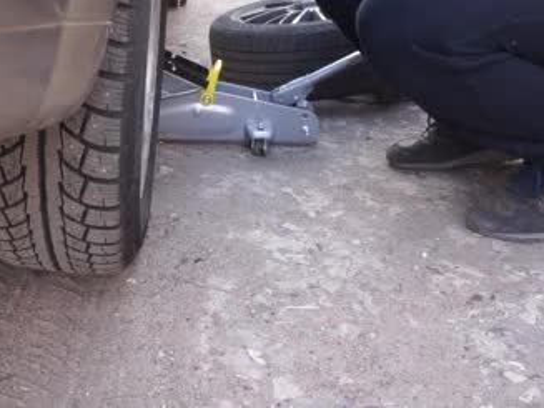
* **foreground pick, the car tire near x=97, y=144 vs the hydraulic floor jack:** car tire
